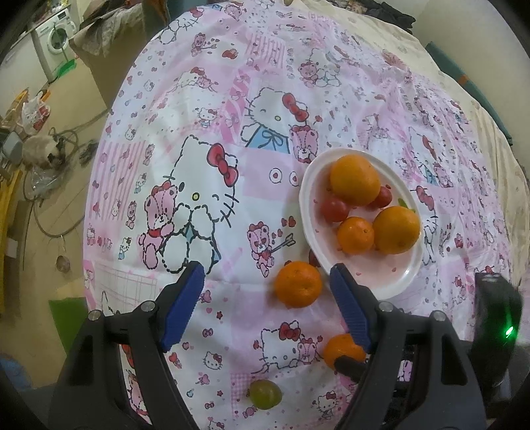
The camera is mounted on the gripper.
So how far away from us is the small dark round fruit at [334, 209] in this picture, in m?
About 0.215 m

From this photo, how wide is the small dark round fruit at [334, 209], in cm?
About 3.2 cm

